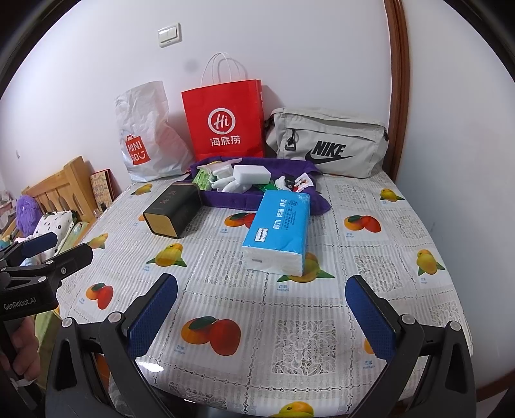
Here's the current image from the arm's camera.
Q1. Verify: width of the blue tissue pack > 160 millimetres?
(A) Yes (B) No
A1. B

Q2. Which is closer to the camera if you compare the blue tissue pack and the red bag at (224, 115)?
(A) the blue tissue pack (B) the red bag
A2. A

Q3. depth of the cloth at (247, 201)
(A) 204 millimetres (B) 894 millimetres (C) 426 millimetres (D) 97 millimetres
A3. C

